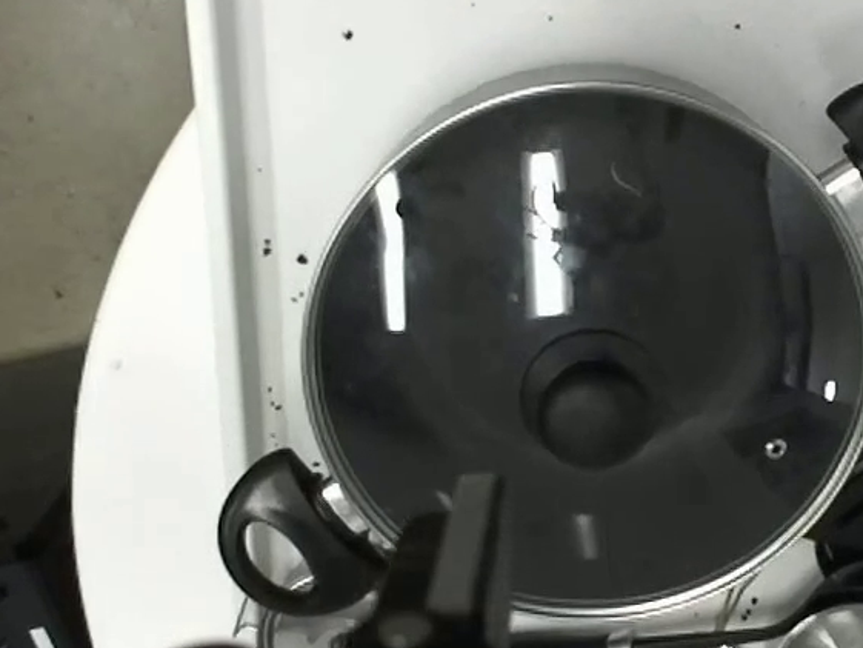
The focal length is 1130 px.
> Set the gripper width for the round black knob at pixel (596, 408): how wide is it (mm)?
~44 millimeters
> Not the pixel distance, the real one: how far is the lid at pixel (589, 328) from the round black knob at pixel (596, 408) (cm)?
~4.9 centimeters
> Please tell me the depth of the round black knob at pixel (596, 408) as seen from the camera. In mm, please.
~443 millimeters
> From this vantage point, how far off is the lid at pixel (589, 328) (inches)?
~18.8 inches
